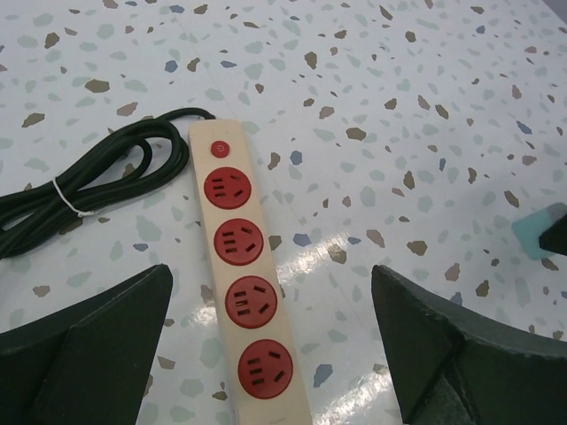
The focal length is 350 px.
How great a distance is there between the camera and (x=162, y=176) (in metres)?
0.282

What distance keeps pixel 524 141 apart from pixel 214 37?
0.365 meters

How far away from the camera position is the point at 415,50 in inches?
16.34

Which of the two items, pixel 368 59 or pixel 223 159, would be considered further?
pixel 368 59

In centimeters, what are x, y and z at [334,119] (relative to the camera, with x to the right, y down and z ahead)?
(4.6, -9.9, 35.5)

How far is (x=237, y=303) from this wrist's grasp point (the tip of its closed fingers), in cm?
10.4

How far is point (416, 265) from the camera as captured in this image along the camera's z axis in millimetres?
309

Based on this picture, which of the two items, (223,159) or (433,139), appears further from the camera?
(433,139)

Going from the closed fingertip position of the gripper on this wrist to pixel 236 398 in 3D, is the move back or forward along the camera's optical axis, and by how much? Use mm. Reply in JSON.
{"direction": "forward", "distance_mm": 71}

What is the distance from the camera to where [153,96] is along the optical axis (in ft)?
1.074

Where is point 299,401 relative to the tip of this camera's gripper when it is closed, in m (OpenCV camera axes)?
(0.015, 0.098, 0.077)

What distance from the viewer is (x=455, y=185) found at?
1.147 ft

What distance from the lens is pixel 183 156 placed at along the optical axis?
294 mm

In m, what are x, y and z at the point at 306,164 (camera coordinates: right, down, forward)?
(0.017, -0.048, 0.328)

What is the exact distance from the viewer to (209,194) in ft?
0.867

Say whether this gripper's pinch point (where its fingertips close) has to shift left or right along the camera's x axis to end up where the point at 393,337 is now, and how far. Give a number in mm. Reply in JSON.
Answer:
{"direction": "right", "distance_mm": 44}

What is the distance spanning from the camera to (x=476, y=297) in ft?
1.006

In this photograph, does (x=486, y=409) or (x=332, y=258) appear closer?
(x=486, y=409)

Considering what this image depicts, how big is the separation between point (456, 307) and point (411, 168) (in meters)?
0.273

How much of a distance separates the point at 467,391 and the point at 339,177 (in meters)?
0.268

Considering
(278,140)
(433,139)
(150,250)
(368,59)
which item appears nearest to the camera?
(150,250)

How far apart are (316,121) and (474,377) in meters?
0.308

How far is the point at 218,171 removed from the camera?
0.274 metres

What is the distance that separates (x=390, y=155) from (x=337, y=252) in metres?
0.121

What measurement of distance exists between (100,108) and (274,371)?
0.893ft

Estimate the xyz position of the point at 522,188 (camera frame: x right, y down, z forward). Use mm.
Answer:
(248, -29, 364)

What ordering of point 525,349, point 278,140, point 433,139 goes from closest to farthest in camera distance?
point 525,349 → point 278,140 → point 433,139
